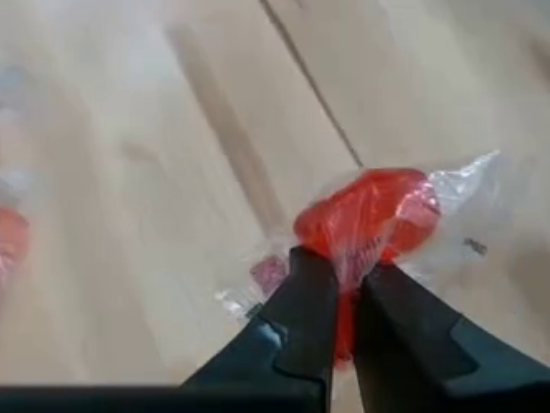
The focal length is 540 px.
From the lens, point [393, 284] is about 0.088 meters away.
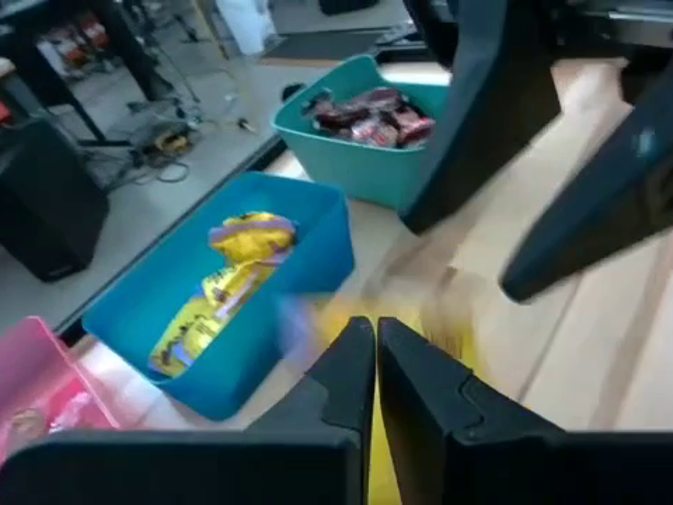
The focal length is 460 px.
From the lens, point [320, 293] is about 0.339 meters away.
